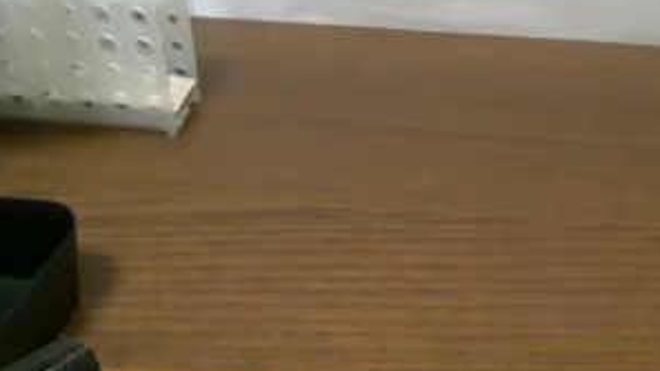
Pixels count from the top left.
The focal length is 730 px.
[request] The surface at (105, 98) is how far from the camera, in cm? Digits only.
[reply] 49.2
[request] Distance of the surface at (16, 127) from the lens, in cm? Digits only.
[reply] 50.4
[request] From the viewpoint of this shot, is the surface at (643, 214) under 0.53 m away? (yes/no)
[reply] Yes
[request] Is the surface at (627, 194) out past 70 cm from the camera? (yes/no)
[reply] No
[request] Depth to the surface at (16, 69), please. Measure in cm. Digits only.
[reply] 49.4
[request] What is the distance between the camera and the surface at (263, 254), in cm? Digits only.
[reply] 38.9
